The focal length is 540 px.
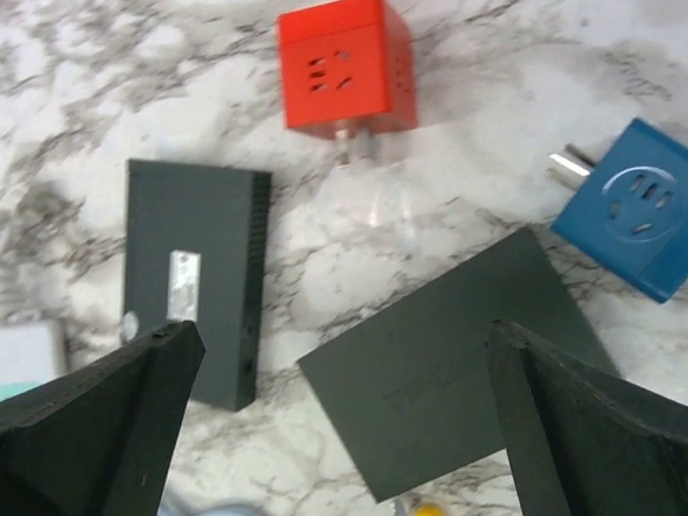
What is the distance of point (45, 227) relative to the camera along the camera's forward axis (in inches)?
17.07

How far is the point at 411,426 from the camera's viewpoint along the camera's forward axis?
1.001ft

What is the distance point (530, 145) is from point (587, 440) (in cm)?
23.7

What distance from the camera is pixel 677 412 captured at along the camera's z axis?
80 mm

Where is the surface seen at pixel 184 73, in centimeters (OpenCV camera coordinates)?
(-11.0, -12.8, 37.2)

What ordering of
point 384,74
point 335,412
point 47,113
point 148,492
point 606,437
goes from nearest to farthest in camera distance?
point 606,437, point 148,492, point 384,74, point 335,412, point 47,113

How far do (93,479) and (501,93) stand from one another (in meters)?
0.274

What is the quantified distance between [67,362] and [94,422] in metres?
0.384

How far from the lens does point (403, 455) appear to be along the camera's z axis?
308 mm

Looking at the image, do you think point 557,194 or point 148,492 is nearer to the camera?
point 148,492

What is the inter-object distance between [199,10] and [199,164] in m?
0.109

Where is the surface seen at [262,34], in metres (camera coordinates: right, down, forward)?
(-0.052, -0.144, 0.348)

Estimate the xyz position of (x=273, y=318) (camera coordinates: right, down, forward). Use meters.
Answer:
(-0.047, 0.041, 0.362)

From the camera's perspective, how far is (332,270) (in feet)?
1.127

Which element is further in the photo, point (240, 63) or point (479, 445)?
point (240, 63)

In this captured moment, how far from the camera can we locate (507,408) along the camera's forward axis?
131 mm

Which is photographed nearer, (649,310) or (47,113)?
(649,310)

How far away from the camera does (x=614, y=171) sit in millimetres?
225

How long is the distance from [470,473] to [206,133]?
280mm

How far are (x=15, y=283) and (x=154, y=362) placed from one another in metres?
0.399

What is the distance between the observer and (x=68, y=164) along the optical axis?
0.418 meters

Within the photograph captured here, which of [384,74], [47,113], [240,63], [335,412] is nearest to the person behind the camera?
[384,74]

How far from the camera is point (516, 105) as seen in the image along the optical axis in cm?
29.4
